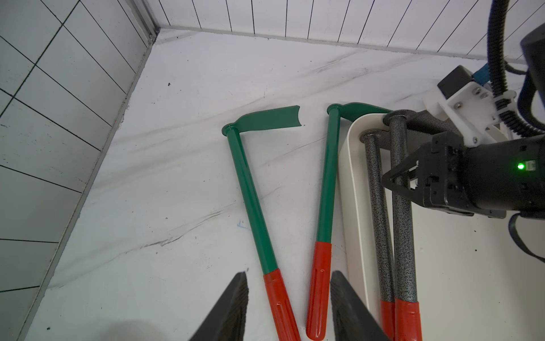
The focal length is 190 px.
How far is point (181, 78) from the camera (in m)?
0.388
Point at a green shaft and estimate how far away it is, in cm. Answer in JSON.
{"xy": [262, 239], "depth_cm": 26.7}
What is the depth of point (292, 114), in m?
0.316
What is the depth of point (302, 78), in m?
0.405
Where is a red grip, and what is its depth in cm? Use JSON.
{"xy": [318, 295], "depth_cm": 24.8}
